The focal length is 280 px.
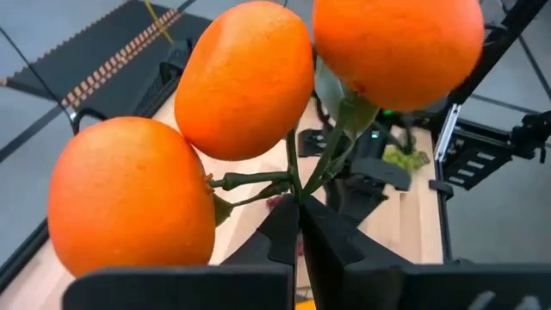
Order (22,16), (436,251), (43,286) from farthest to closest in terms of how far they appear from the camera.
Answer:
(22,16)
(436,251)
(43,286)

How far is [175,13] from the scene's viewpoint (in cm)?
264.7

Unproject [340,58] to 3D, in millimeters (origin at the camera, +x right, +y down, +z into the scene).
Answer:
(19, -30, 86)

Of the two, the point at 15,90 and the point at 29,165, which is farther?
the point at 15,90

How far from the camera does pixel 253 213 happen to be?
573 mm

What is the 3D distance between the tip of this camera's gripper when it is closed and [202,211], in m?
0.040

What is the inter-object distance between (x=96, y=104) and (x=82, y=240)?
208.4 cm

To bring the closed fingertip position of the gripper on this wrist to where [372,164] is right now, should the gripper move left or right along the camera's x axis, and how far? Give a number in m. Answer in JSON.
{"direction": "right", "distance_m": 0.085}

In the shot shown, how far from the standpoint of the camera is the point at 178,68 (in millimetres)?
783

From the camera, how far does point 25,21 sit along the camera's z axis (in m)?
2.245

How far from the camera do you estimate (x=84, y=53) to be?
209.2cm

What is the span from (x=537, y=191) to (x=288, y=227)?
2.455m

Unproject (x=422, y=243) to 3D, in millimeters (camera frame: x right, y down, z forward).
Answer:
(303, 179, 582)

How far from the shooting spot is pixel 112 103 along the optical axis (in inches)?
71.41

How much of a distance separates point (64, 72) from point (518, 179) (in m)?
3.220

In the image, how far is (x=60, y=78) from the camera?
6.209 feet

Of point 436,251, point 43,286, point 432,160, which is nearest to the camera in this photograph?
point 43,286

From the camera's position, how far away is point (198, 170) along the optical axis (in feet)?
0.302

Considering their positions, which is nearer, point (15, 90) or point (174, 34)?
point (15, 90)

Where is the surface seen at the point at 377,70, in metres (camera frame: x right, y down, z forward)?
(0.030, -0.027, 0.084)

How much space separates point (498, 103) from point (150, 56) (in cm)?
299.0

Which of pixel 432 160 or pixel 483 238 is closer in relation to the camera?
pixel 432 160

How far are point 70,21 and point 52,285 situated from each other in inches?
106.72

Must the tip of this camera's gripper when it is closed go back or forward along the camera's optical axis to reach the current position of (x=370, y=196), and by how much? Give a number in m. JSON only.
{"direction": "forward", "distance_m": 0.212}

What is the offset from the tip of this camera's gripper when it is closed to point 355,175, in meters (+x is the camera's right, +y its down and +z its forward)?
(0.077, 0.000, 0.200)

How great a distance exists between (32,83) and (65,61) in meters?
0.278

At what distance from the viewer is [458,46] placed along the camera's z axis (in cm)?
7.7
